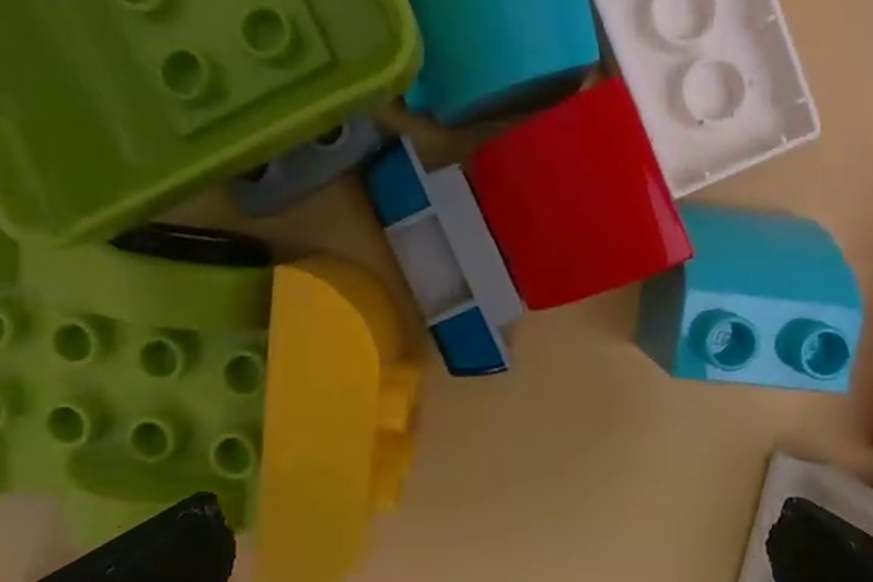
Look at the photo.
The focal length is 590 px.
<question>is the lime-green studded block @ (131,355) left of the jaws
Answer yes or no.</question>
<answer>yes</answer>
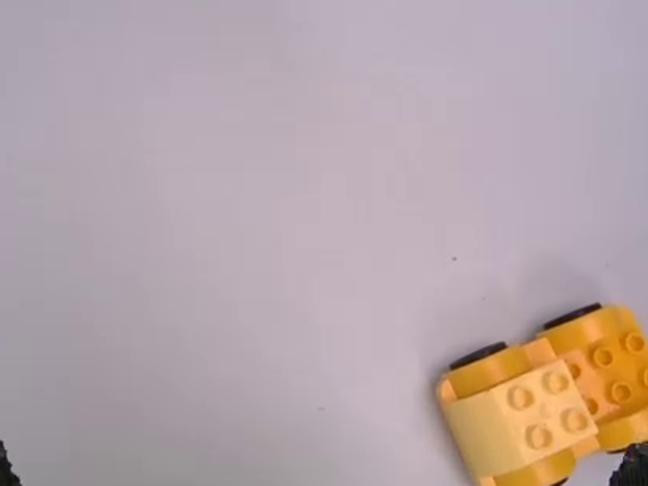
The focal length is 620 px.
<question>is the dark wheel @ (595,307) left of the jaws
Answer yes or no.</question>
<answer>no</answer>
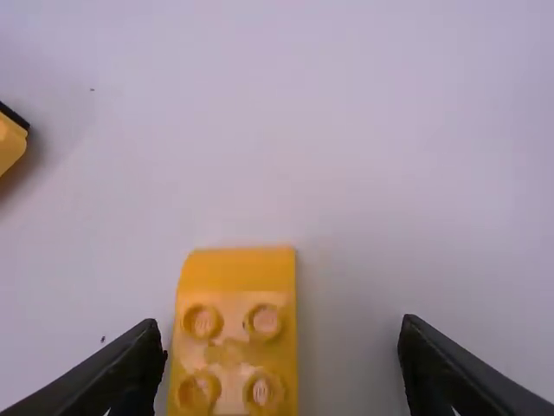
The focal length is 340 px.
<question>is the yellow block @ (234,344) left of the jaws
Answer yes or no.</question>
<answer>yes</answer>
